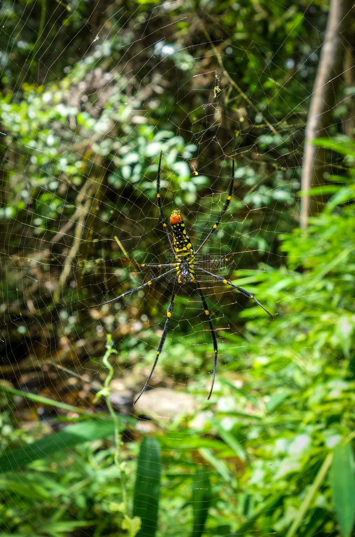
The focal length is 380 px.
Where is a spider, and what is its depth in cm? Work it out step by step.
Pixel: (185, 270)
Opposite edges: (161, 152), (208, 399)
Apparent span = √((208 − 161)² + (399 − 152)²) = 251 px
Real span ≈ 15.0 cm
Distance = focal length × real span / apparent span = 380 × 15.0 / 251 = 22.7 cm
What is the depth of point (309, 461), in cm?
17.6
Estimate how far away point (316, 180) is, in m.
0.312
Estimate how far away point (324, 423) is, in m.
0.185
